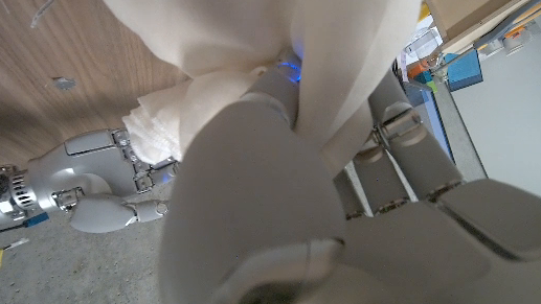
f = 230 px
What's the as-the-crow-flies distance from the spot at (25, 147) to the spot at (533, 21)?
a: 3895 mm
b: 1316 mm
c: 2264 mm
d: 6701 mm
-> c: 2264 mm
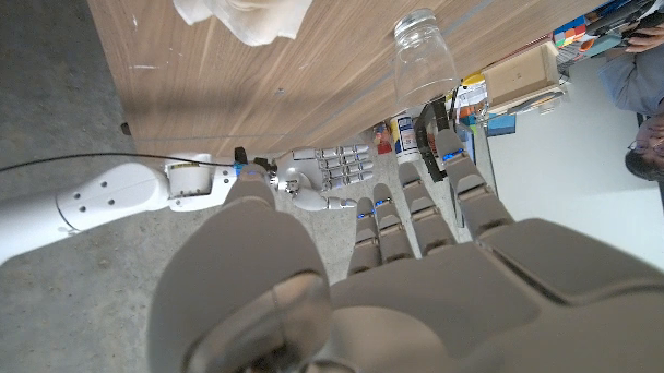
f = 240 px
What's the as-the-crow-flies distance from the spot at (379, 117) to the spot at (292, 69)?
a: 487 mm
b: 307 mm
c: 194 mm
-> a: 487 mm
